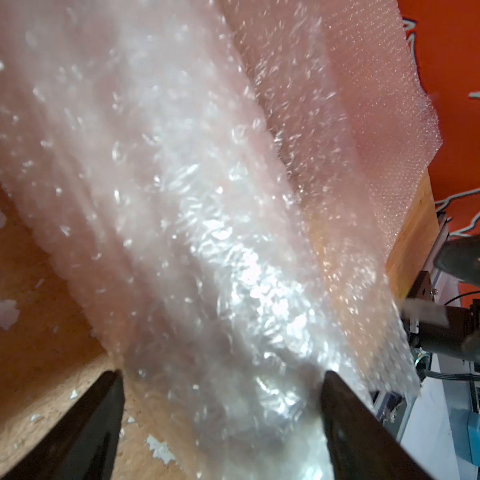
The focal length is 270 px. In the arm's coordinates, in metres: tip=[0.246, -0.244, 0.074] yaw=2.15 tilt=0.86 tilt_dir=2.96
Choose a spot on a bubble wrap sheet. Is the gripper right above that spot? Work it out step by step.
Bubble wrap sheet: pixel (165, 164)
Going straight down, the gripper lands at: (221, 384)
Gap right in the image ≈ -0.033 m
Gap up in the image ≈ 0.063 m
Image right, in the arm's axes = (cos(yaw), sin(yaw)) = (cos(2.15), sin(2.15)) = (-0.547, 0.837)
Image up, in the arm's axes = (-sin(yaw), cos(yaw)) = (-0.837, -0.547)
Move = gap right * image right + gap up * image up = -0.033 * (-0.547, 0.837) + 0.063 * (-0.837, -0.547) = (-0.035, -0.062) m
New position = tip + move = (0.246, -0.244) + (-0.035, -0.062) = (0.211, -0.306) m
Distance to move = sqrt((-0.035)^2 + (-0.062)^2) = 0.071 m
Lined up (within 0.02 m)? 0.071 >= 0.02, so no
